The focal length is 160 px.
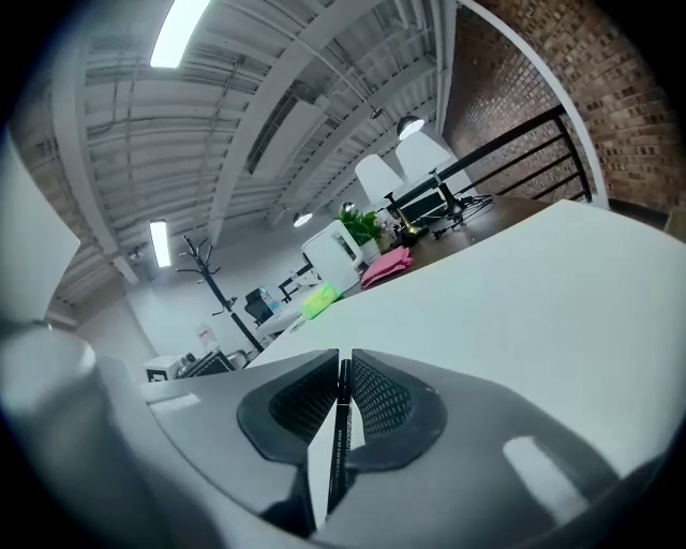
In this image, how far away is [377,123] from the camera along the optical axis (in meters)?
3.310

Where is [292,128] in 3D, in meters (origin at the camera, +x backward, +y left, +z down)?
(-1.840, 0.772, -2.079)

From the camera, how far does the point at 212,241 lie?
3126 millimetres

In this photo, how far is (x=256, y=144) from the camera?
196.5 cm

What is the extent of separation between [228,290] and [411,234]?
4002 millimetres

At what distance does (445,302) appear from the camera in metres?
0.200

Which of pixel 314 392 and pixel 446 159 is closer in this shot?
pixel 314 392

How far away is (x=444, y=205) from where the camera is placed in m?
0.841

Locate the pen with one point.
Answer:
(339, 429)

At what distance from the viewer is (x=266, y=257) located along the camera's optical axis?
406.8cm

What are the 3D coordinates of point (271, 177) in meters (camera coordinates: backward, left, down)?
(-2.708, 1.411, -1.798)

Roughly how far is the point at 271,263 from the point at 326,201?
8.285ft

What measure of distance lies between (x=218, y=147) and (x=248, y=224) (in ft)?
8.604

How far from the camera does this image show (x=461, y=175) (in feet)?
12.391

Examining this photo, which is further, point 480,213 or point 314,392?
point 480,213

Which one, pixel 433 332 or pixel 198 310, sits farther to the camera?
pixel 198 310

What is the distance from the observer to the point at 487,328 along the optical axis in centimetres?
12.4

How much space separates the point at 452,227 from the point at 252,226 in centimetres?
481.6
